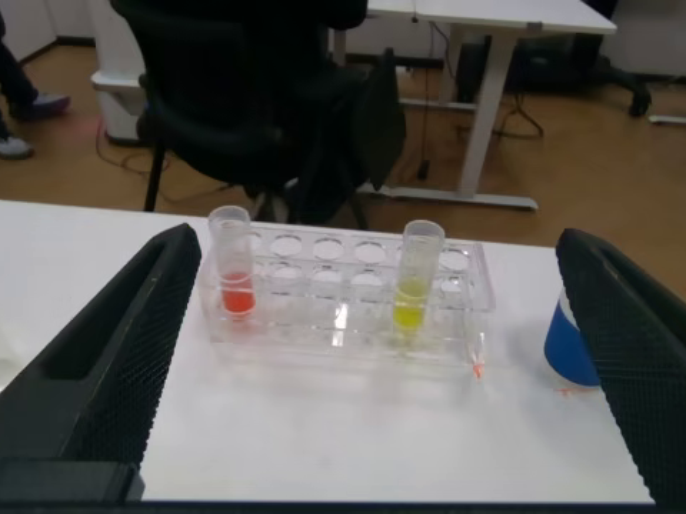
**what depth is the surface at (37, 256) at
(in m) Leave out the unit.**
0.482

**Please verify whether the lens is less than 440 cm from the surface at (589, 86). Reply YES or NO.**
YES

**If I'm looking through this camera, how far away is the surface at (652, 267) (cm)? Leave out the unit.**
160.1

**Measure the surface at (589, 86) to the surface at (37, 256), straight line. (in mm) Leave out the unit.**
3238

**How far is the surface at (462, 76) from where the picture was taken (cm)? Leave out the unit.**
260.8

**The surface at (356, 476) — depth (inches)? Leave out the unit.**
12.7

